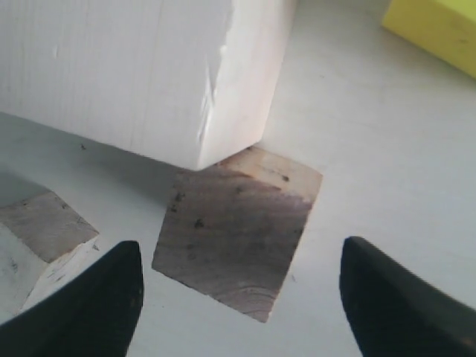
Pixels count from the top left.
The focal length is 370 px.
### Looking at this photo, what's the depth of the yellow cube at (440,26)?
Somewhere near 4.3 inches.

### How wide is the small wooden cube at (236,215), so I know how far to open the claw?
It measures about 1.9 inches.

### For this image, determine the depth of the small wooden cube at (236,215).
5.0 inches from the camera.

